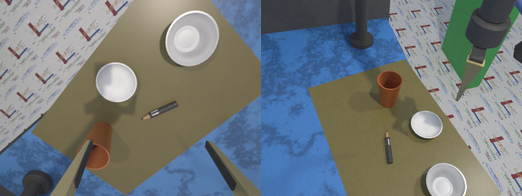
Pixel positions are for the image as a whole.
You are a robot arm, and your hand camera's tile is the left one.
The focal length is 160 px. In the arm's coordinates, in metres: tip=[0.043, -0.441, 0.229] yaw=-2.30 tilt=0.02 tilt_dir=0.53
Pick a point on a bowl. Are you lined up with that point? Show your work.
Bowl: at (116, 82)
Spot straight below the gripper: (141, 64)
Offset right in the image ≈ -0.058 m
Offset up in the image ≈ -0.041 m
Image right, in the arm's axes = (cos(yaw), sin(yaw)) = (cos(-2.30), sin(-2.30)) = (-0.666, -0.746)
Image up, in the arm's axes = (-sin(yaw), cos(yaw)) = (0.746, -0.666)
Move = offset right × image right + offset up × image up = -0.058 × (-0.666, -0.746) + (-0.041) × (0.746, -0.666) = (0.008, 0.071) m
New position = tip + move = (0.043, -0.441) + (0.008, 0.071) = (0.051, -0.370) m
Distance to move = √(0.008² + 0.071²) = 0.071 m
Lined up (within 0.02 m)? 0.071 ≥ 0.02, so no
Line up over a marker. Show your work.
Marker: at (161, 110)
Spot straight below the gripper: (141, 64)
Offset right in the image ≈ 0.051 m
Offset up in the image ≈ -0.108 m
Image right, in the arm's axes = (cos(yaw), sin(yaw)) = (cos(-2.30), sin(-2.30)) = (-0.666, -0.746)
Image up, in the arm's axes = (-sin(yaw), cos(yaw)) = (0.746, -0.666)
Move = offset right × image right + offset up × image up = 0.051 × (-0.666, -0.746) + (-0.108) × (0.746, -0.666) = (-0.115, 0.034) m
New position = tip + move = (0.043, -0.441) + (-0.115, 0.034) = (-0.072, -0.407) m
Distance to move = √((-0.115)² + 0.034²) = 0.120 m
Already lined up (within 0.02 m)? 0.120 ≥ 0.02, so no
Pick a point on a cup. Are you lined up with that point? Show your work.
Cup: at (102, 140)
Spot straight below the gripper: (141, 64)
Offset right in the image ≈ -0.082 m
Offset up in the image ≈ -0.147 m
Image right, in the arm's axes = (cos(yaw), sin(yaw)) = (cos(-2.30), sin(-2.30)) = (-0.666, -0.746)
Image up, in the arm's axes = (-sin(yaw), cos(yaw)) = (0.746, -0.666)
Move = offset right × image right + offset up × image up = -0.082 × (-0.666, -0.746) + (-0.147) × (0.746, -0.666) = (-0.055, 0.159) m
New position = tip + move = (0.043, -0.441) + (-0.055, 0.159) = (-0.012, -0.282) m
Distance to move = √((-0.055)² + 0.159²) = 0.168 m
Lined up (within 0.02 m)? 0.168 ≥ 0.02, so no
